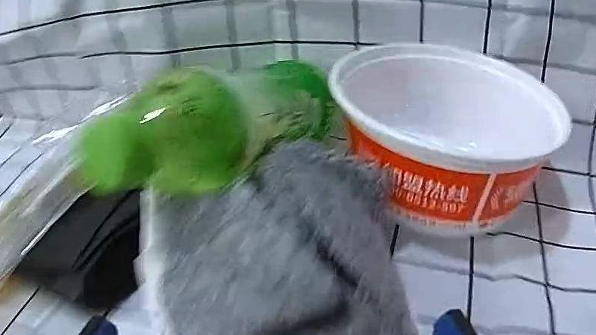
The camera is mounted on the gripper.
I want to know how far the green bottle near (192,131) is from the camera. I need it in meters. 0.189
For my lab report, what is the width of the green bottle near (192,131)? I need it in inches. 2.2
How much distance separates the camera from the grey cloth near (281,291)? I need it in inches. 6.3
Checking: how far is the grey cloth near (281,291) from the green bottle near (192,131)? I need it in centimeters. 7.6
